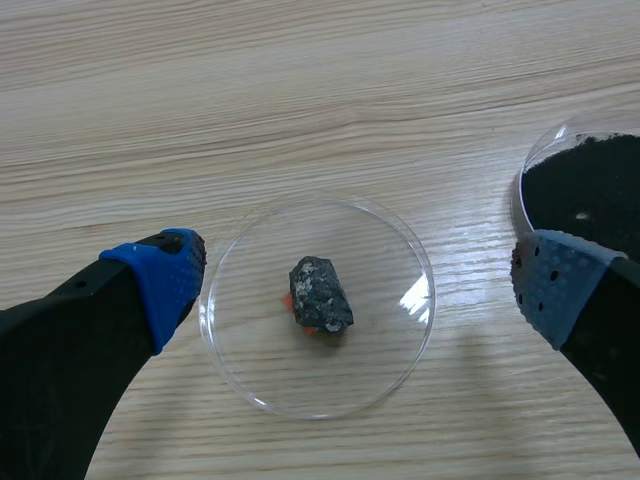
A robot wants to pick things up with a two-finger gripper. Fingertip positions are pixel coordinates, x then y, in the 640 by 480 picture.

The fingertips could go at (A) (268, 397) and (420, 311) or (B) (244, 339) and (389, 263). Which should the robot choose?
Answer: B

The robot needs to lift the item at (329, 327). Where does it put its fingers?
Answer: [[267, 322], [369, 283]]

